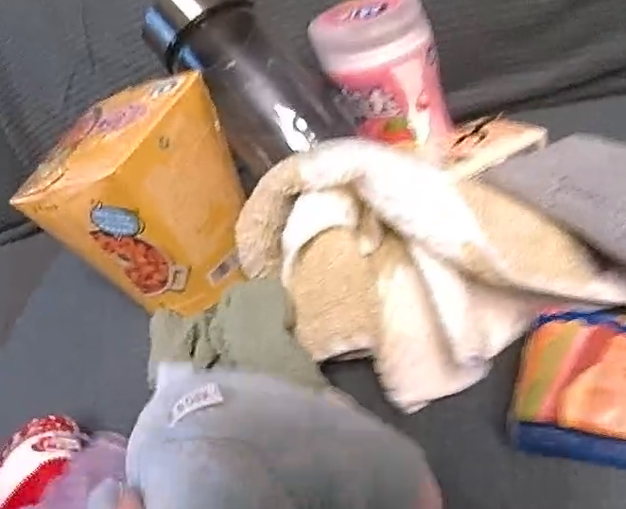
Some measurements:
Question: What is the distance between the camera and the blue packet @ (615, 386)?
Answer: 6.8 in

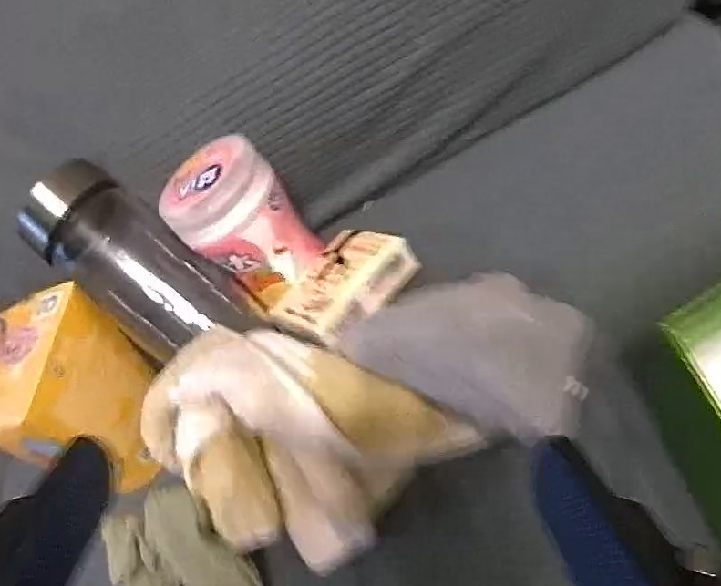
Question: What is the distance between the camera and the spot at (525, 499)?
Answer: 8.5 in

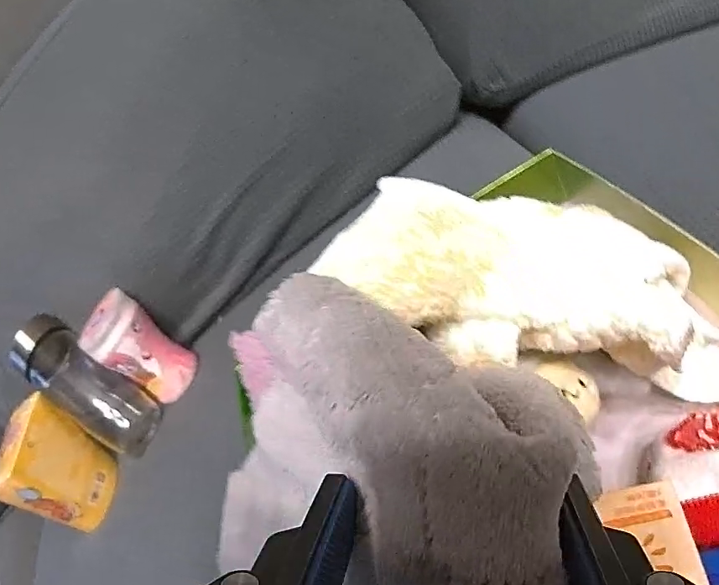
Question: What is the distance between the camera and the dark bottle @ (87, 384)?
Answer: 16.9 in

